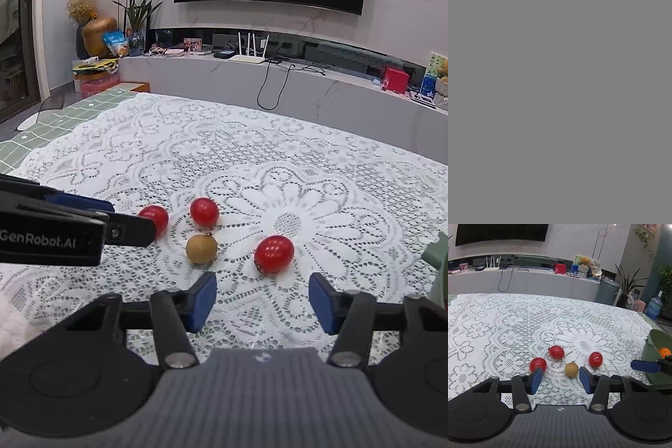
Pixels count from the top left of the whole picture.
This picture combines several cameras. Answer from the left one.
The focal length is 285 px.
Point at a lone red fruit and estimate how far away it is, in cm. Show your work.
Location: (273, 254)
Edge pixels: (255, 265), (293, 245)
Span in the image = sqrt((293 - 255)^2 + (265 - 245)^2) = 43 px
Actual span: about 3.6 cm
Distance from the camera = focal length * actual span / span in the image = 285 * 3.6 / 43 = 23.9 cm
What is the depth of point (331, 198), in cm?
33.9
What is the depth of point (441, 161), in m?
1.381
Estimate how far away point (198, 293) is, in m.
0.101
